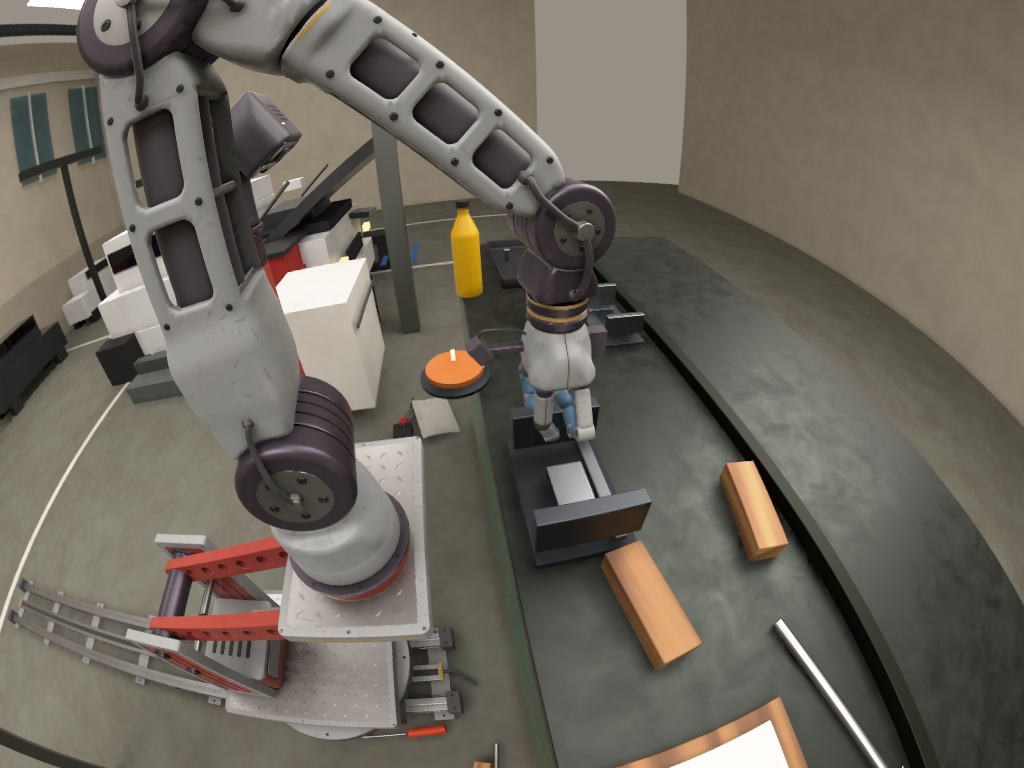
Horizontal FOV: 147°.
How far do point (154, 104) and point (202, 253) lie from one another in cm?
11.3

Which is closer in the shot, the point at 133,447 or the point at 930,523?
the point at 930,523

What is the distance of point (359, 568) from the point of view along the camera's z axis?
404mm

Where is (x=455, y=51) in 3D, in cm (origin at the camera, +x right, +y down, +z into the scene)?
(-88.3, -519.6, 470.4)

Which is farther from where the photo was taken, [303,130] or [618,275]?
[303,130]

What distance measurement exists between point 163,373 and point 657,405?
315.4cm

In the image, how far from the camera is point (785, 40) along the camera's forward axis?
319.9 centimetres

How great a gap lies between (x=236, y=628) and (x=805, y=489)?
3.121 ft

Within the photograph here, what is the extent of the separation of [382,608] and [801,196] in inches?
249.09

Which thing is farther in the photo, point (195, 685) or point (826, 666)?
point (195, 685)

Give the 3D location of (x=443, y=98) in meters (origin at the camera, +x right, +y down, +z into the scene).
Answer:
(-0.046, -0.193, 0.220)

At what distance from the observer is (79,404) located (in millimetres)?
2088

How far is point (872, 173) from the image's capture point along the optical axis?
9.385ft

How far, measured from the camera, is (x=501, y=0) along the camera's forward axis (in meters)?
4.235

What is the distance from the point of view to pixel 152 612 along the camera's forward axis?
3.233 feet

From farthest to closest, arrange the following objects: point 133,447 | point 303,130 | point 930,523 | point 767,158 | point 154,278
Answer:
point 303,130 > point 767,158 > point 133,447 > point 930,523 > point 154,278

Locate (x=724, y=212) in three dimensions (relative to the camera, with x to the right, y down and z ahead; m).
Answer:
(3.732, -3.012, 5.908)

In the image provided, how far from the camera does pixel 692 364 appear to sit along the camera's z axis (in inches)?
28.90

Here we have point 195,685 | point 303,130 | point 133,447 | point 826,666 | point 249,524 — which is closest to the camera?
point 826,666

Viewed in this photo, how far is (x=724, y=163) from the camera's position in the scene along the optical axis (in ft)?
18.315

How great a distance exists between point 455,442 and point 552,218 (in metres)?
1.609

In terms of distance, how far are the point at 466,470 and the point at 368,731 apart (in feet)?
3.698

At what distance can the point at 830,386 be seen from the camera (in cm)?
70.7
